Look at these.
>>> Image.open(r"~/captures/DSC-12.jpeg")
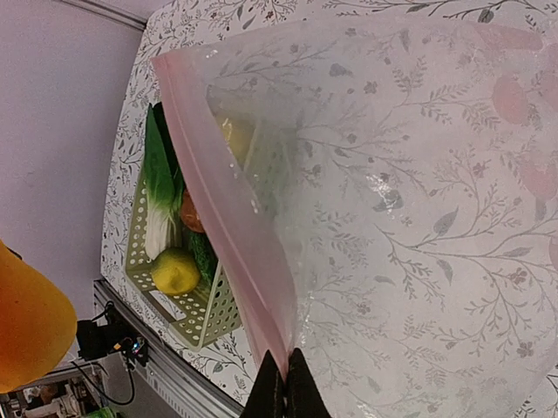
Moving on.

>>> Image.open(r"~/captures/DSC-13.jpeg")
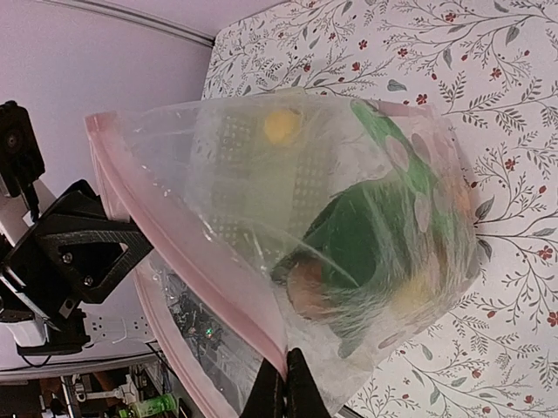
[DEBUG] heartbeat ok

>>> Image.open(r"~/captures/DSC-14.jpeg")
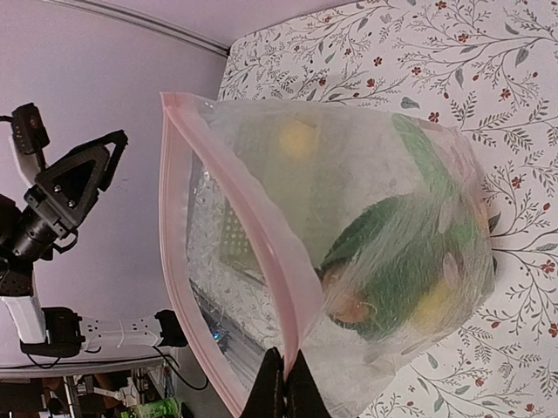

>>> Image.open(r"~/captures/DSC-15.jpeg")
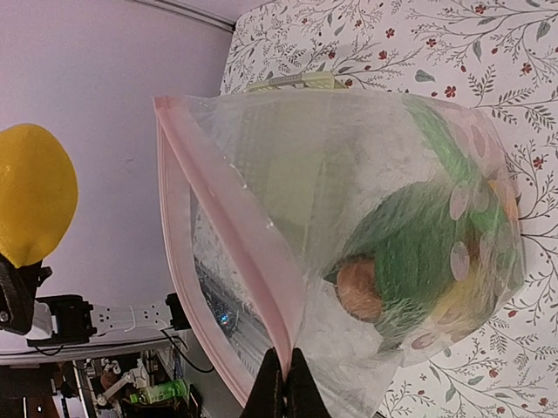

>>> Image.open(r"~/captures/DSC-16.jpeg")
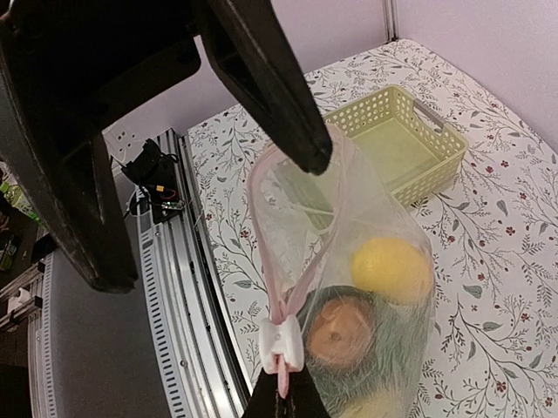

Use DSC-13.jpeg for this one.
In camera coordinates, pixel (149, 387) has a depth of 112.0 cm.
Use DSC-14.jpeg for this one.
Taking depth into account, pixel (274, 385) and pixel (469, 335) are 34.5 cm apart.
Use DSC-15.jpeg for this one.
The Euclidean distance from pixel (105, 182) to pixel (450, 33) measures 79.7 cm.
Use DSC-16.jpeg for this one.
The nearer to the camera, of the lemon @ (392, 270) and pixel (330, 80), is the lemon @ (392, 270).
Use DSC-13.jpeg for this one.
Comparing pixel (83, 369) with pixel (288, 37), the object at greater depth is pixel (83, 369).
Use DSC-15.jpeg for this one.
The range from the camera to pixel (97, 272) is 71.3 cm.
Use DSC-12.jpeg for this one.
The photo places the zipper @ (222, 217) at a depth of 12.5 cm.
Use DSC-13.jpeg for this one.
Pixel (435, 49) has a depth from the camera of 32.2 cm.
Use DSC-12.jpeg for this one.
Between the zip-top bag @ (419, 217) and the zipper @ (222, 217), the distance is 21.2 cm.
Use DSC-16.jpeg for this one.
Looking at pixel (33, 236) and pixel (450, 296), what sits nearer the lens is pixel (450, 296).
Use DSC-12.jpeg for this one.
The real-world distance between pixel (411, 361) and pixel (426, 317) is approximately 5.3 cm.
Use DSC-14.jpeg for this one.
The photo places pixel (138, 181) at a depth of 74.9 cm.
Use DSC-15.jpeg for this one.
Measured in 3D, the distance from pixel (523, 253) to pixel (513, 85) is 19.4 cm.
